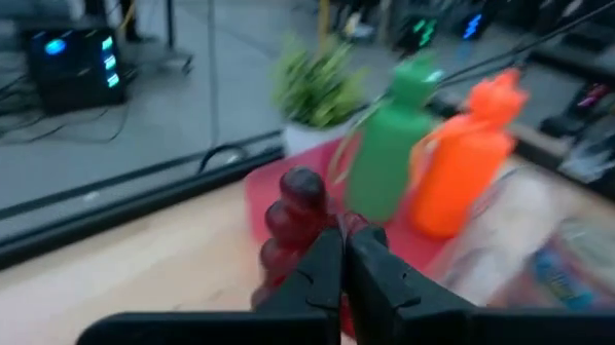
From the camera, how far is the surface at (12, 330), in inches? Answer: The surface at (12, 330) sits about 9.6 inches away.
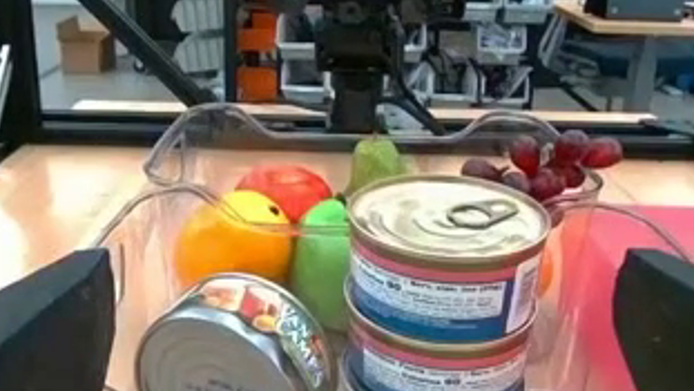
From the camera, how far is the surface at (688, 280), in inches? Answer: The surface at (688, 280) sits about 3.7 inches away.
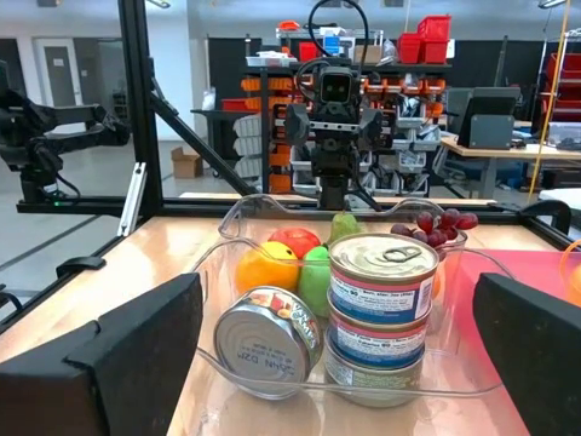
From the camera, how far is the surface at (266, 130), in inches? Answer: The surface at (266, 130) sits about 103.5 inches away.
